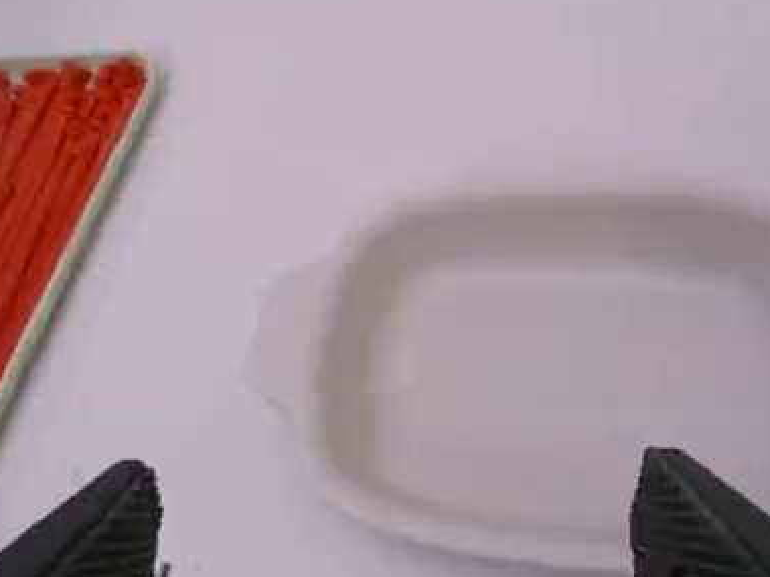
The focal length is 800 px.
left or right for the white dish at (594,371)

Right

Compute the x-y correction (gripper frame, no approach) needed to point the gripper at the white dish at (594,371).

Right by 3.1 inches, down by 4.9 inches

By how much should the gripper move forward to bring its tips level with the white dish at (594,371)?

Approx. 7.3 inches

